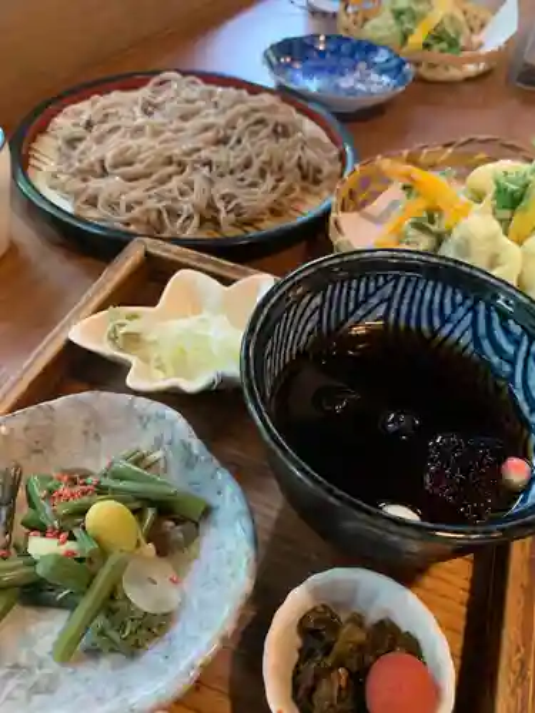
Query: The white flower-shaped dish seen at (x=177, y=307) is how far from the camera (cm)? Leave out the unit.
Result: 68
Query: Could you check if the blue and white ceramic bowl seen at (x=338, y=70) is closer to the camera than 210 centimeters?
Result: yes
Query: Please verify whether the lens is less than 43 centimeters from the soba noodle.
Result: no
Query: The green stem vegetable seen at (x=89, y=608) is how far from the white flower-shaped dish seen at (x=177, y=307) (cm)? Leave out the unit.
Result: 19
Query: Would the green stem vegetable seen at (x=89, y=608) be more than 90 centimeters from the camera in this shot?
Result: no
